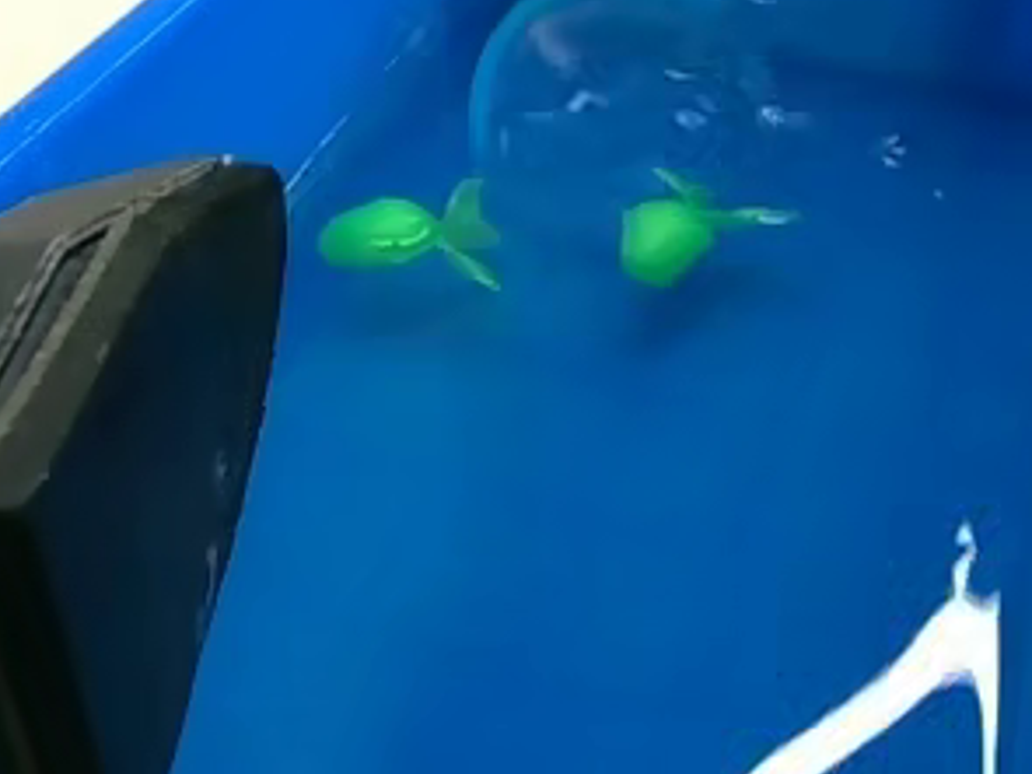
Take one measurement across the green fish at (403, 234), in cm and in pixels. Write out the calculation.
Physical size ≈ 3.6 cm
Opposite edges: (323, 234), (495, 234)
Apparent size = 495 - 323 = 172 px
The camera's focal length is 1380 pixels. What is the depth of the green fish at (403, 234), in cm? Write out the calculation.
Distance = focal length × physical size / apparent size = 1380 × 3.6 / 172 = 28.9 cm
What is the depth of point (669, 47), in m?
0.34
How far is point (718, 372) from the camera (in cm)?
26.9
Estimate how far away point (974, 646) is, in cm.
22.3
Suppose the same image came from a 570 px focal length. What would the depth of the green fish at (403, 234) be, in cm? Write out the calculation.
Distance = focal length × physical size / apparent size = 570 × 3.6 / 172 = 11.9 cm
